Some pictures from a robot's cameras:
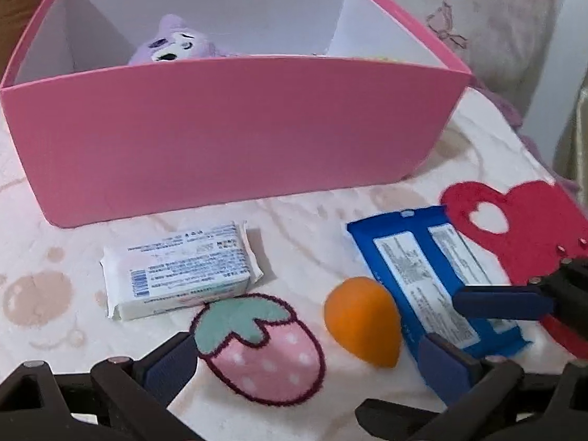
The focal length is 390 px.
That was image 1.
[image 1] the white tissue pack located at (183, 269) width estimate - 4 centimeters.
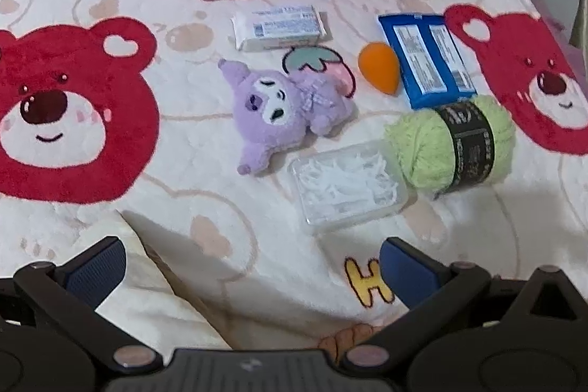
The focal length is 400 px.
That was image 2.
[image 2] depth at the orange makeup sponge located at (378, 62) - 36 centimeters.
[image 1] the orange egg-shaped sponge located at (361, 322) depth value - 20 centimeters.
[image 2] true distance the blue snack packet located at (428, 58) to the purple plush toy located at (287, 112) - 17 centimeters.
